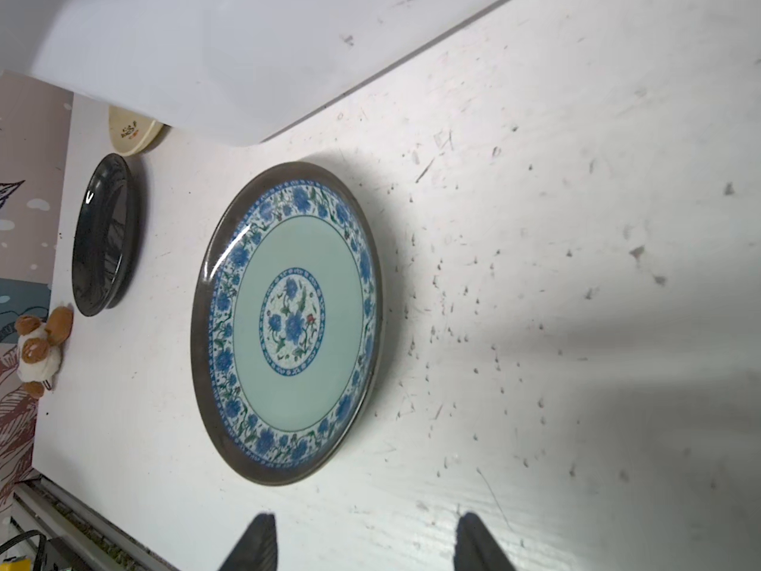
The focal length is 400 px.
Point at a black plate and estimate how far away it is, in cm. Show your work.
Pixel: (107, 236)
Edge pixels: (95, 314), (119, 156)
Apparent size = √((119 − 95)² + (314 − 156)²) = 160 px
Actual size ≈ 14.2 cm
Depth = focal length × actual size ÷ apparent size = 400 × 14.2 ÷ 160 = 35.5 cm
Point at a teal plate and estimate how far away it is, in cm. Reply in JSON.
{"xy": [286, 300], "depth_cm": 22.2}
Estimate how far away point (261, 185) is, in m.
0.22
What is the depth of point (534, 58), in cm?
14.7
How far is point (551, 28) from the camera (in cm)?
14.4
